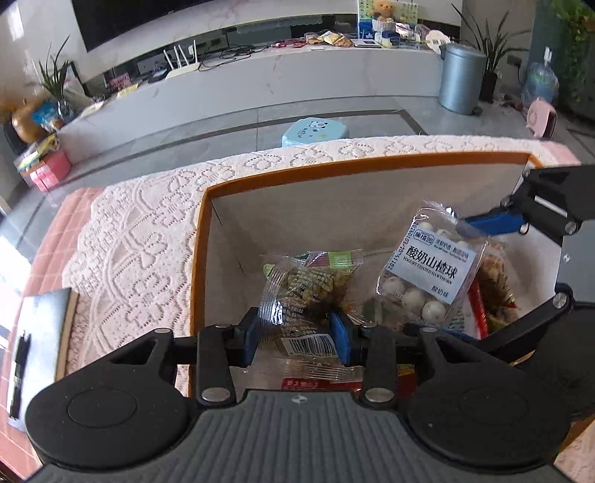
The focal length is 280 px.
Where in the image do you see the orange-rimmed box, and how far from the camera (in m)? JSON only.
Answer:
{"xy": [283, 177], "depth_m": 0.186}

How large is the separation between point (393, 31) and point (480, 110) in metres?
0.687

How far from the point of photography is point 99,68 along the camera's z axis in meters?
1.152

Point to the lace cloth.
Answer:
(149, 238)

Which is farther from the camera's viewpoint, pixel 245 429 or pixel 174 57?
pixel 174 57

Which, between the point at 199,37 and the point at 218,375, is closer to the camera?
the point at 218,375

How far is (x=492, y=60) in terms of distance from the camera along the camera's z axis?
1169mm

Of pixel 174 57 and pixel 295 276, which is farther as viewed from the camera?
pixel 174 57

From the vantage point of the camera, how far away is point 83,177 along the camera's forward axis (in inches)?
50.67

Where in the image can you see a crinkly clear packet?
(311, 286)

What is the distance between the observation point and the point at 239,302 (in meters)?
0.229

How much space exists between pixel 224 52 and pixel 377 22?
91.5 centimetres

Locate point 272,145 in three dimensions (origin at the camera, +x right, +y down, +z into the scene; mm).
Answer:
(-116, -454, 1157)

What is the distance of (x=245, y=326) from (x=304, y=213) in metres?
0.127

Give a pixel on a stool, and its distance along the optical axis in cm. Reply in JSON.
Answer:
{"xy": [316, 130], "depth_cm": 90.2}

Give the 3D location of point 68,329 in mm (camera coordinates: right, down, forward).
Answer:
(-282, 99, 243)

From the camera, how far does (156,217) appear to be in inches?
13.51

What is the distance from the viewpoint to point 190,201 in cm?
35.4

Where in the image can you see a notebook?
[34,346]

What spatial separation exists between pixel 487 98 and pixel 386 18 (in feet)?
2.883

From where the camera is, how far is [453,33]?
3.976ft

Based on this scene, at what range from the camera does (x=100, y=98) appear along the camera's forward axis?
4.146 feet
